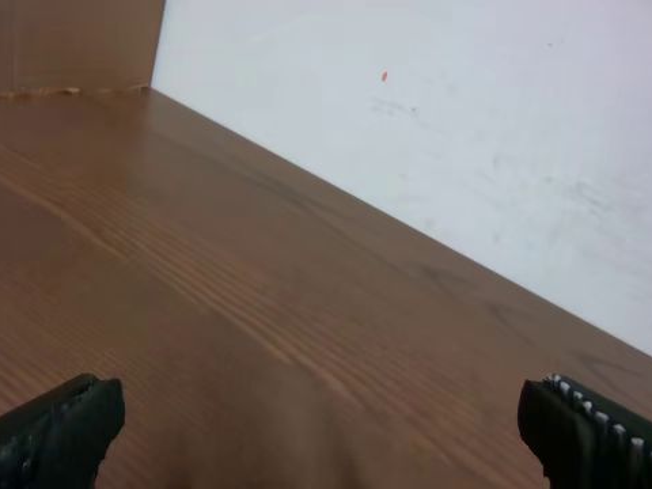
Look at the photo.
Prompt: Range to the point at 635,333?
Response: 577mm.

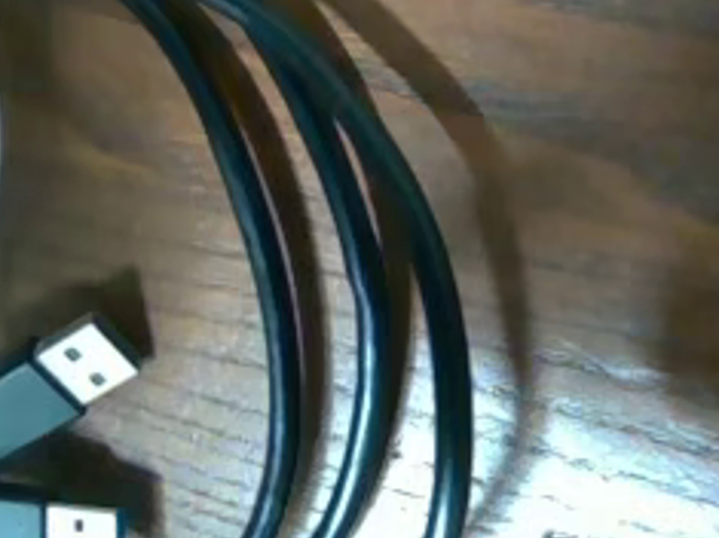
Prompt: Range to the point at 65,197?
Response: 158mm.

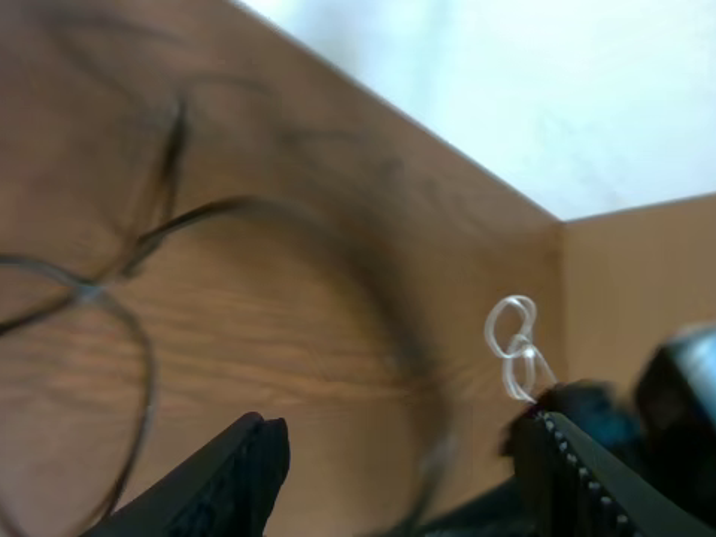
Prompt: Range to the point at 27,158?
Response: 320mm.

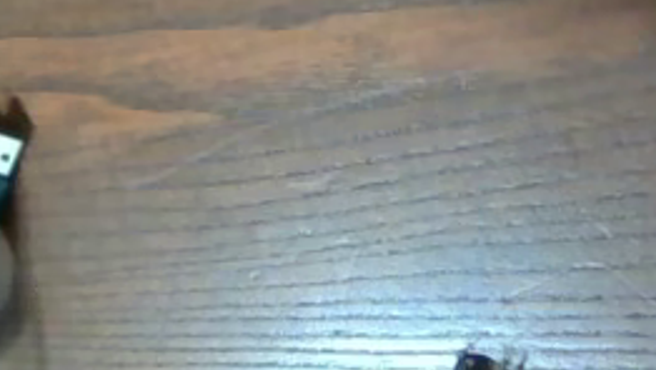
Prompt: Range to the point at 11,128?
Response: 218mm.

